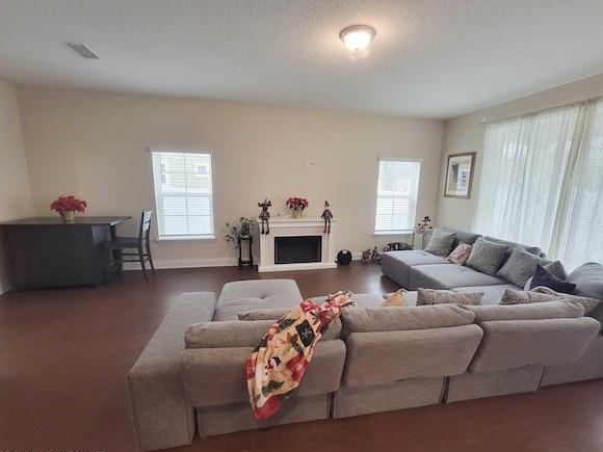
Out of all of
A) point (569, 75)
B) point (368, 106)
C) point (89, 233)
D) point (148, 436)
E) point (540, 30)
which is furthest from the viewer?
point (368, 106)

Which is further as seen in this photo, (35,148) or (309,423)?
(35,148)

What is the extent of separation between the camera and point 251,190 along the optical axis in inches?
181

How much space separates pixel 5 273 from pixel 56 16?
10.6ft

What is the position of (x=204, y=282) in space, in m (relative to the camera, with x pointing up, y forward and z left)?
(-0.82, 3.96, 1.40)

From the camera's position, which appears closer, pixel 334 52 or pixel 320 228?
pixel 334 52

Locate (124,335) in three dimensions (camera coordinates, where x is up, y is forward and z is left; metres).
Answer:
(-1.01, 2.53, 1.63)

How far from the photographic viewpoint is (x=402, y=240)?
5338 mm

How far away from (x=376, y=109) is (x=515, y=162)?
213cm

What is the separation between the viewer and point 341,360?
4.43 ft

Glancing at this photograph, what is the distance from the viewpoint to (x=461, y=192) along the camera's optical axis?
4.67m

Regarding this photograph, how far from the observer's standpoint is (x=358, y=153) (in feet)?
16.0

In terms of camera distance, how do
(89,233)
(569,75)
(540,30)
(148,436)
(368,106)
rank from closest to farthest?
1. (148,436)
2. (540,30)
3. (569,75)
4. (89,233)
5. (368,106)

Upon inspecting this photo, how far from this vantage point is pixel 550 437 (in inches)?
58.8

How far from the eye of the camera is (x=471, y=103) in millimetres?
3987

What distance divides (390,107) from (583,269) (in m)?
3.21

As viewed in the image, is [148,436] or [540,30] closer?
[148,436]

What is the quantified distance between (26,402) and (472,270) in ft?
13.7

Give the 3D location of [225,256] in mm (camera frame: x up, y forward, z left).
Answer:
(-524, 4697, 1306)

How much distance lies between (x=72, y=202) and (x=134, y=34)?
240cm

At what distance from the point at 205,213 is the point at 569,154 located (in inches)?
193

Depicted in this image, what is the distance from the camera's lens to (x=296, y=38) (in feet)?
7.58

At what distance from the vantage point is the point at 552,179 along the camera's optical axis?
10.5ft
